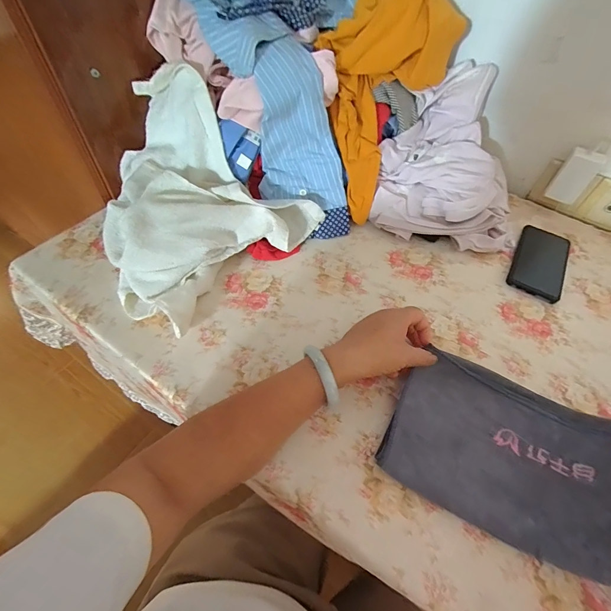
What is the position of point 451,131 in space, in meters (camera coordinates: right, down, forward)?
(0.258, -0.307, 0.592)

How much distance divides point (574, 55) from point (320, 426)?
0.709 metres

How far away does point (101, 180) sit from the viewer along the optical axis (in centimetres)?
57.8

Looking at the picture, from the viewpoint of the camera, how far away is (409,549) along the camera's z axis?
33.3 centimetres

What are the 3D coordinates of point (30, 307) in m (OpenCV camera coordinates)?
(-0.462, 0.003, 0.564)

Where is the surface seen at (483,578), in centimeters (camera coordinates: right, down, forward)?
(17.2, 26.4, 32.4)

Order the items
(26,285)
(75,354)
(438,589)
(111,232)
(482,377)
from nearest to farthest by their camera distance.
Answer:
(438,589) → (482,377) → (111,232) → (26,285) → (75,354)

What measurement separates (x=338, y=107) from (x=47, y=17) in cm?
39.0

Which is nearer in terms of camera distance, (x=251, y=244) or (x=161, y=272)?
(x=161, y=272)

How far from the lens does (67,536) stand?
0.820ft

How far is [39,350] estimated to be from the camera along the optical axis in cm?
107.1

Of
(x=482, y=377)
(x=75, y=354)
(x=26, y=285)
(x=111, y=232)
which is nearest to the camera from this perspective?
(x=482, y=377)

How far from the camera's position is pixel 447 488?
35.0 centimetres

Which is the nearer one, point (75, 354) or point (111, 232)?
point (111, 232)

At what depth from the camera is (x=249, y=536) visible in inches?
18.25

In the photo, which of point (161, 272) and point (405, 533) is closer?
point (405, 533)

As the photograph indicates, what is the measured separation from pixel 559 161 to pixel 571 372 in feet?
1.344

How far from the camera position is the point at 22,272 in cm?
48.4

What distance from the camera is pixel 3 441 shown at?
1.102m

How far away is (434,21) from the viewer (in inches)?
19.60

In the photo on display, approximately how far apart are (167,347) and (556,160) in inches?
29.33

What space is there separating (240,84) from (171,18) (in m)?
0.161

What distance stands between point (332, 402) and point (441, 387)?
0.497ft
